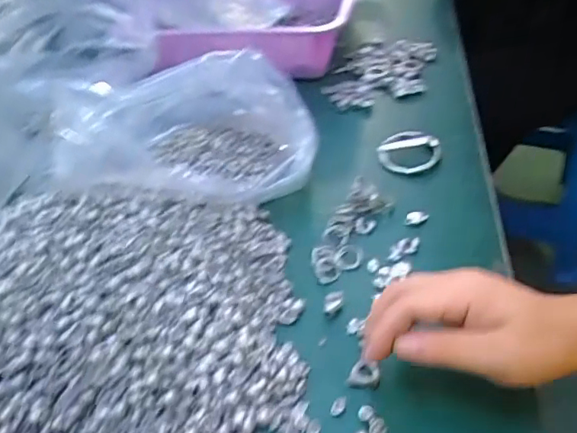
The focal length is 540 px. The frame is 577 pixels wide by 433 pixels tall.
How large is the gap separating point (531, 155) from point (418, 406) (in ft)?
3.588

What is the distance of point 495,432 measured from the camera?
339 millimetres

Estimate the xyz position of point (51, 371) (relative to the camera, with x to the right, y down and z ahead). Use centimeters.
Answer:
(-16.3, 10.6, 37.2)

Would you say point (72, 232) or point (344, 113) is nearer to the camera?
point (72, 232)

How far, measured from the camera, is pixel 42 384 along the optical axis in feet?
1.209

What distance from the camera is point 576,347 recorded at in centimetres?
30.1

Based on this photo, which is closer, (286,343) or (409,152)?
(286,343)

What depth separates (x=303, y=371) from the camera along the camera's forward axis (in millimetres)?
381

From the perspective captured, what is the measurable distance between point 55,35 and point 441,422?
61.9 cm

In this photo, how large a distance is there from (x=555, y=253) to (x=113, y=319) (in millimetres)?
1111

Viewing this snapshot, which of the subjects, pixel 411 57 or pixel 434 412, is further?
pixel 411 57

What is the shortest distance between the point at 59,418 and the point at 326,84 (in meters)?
0.464

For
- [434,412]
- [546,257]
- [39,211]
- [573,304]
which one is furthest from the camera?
[546,257]

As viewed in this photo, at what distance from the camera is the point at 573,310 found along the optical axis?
1.031 feet

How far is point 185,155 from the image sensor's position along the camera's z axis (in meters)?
0.555

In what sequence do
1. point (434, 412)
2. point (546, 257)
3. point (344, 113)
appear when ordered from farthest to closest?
point (546, 257), point (344, 113), point (434, 412)

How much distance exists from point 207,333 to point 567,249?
108.5 centimetres

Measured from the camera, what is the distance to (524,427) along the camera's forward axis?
0.336 metres

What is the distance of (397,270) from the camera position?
0.442 metres

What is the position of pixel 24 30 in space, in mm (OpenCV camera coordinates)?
(-324, -229, 667)

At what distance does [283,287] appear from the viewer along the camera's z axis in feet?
1.441

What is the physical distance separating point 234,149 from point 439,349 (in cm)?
32.5

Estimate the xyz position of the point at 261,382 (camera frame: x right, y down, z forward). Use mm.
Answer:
(-18, 114, 374)
